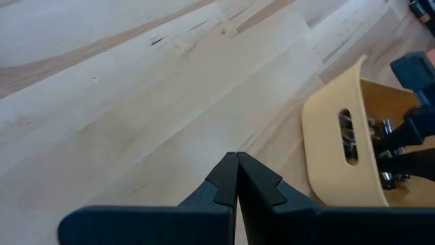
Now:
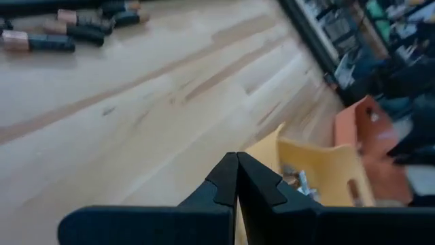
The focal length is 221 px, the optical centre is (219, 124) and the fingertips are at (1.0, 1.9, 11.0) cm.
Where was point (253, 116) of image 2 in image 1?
[318, 51]
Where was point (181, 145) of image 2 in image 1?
[234, 80]
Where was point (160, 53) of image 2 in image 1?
out of view
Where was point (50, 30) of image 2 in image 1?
out of view
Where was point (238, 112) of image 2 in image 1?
[299, 47]
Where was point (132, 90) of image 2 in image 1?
[179, 19]
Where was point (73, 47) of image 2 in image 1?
out of view
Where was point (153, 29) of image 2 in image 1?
out of view
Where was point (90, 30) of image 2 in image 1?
out of view
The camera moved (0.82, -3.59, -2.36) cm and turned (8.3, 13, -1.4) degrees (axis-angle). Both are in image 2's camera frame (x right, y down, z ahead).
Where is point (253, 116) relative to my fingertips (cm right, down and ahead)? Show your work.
Same point in image 1: (318, 51)
Lens distortion: small
Corrected for the turn = (318, 51) rotated by (-8.3, -13, 1.4) degrees = (261, 91)
Disparity in y = 91 − 116 = -25 px
Pixels from centre = 91 − 124 = -33 px
Depth = (focal length × move down − pixels from centre × move ahead) ÷ disparity = (221 × (-3.59) − (-33) × (-2.36)) ÷ (-25) = (-793.39 − 77.88) ÷ (-25) = -871.27 ÷ (-25) = 34.9 cm
Right of the camera ≈ 5.5 cm
Down from the camera ≈ -1.3 cm
From the fingertips = (right, down, depth) − fingertips = (5.5, -1.3, 34.9) − (1.0, 1.9, 11.0) = (4.5, -3.2, 23.9) cm
If I closed now, would that point be between the fingertips? no
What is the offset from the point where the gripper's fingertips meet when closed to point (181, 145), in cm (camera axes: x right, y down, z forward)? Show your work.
Same point in image 1: (234, 80)
Lens distortion: small
Corrected for the turn = (234, 80) rotated by (-8.3, -13, 1.4) degrees = (184, 112)
Disparity in y = 112 − 145 = -33 px
Pixels from centre = 112 − 124 = -12 px
Depth = (focal length × move down − pixels from centre × move ahead) ÷ disparity = (221 × (-3.59) − (-12) × (-2.36)) ÷ (-33) = (-793.39 − 28.32) ÷ (-33) = -821.71 ÷ (-33) = 24.9 cm
Right of the camera = (x − centre x) × depth ÷ focal length = (181 − 219) × 24.9 ÷ 221 = -4.3 cm
Down from the camera = (y − centre y) × depth ÷ focal length = (145 − 124) × 24.9 ÷ 221 = 2.4 cm
From the fingertips = (right, down, depth) − fingertips = (-4.3, 2.4, 24.9) − (1.0, 1.9, 11.0) = (-5.3, 0.5, 13.9) cm
If I closed now, would that point be between the fingertips? no
